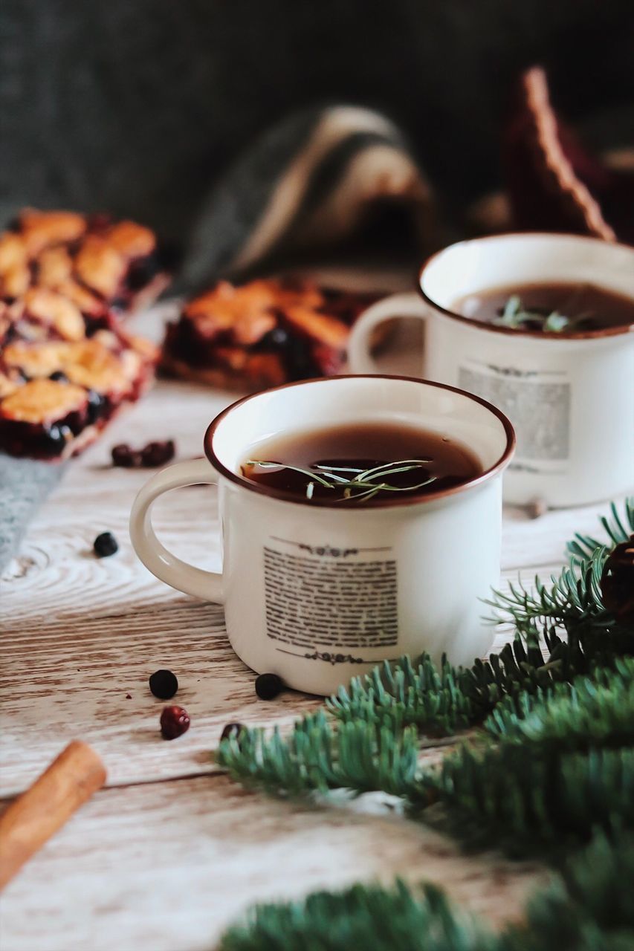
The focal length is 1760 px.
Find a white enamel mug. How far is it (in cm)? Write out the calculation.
Pixel: (342, 550)
Edge pixels: (142, 559), (499, 519)
Size in pixels = √((499 − 142)² + (559 − 519)²) = 359 px
Real size ≈ 10.3 cm
Depth = focal length × real size ÷ size in pixels = 1760 × 10.3 ÷ 359 = 50.5 cm
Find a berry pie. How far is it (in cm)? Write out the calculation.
Pixel: (261, 335)
Edge pixels: (163, 348), (373, 299)
Size in pixels = √((373 − 163)² + (348 − 299)²) = 216 px
Real size ≈ 9.1 cm
Depth = focal length × real size ÷ size in pixels = 1760 × 9.1 ÷ 216 = 74.1 cm
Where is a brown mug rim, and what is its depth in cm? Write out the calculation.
Pixel: (380, 501)
Edge pixels: (206, 452), (515, 441)
Size in pixels = √((515 − 206)² + (452 − 441)²) = 309 px
Real size ≈ 8.8 cm
Depth = focal length × real size ÷ size in pixels = 1760 × 8.8 ÷ 309 = 50.1 cm
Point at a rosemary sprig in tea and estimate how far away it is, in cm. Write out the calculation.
Pixel: (353, 478)
Edge pixels: (247, 463), (435, 481)
Size in pixels = √((435 − 247)² + (481 − 463)²) = 189 px
Real size ≈ 5.6 cm
Depth = focal length × real size ÷ size in pixels = 1760 × 5.6 ÷ 189 = 52.1 cm
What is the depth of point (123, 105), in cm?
91.2
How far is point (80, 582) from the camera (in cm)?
58.9
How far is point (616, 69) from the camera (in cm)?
89.9
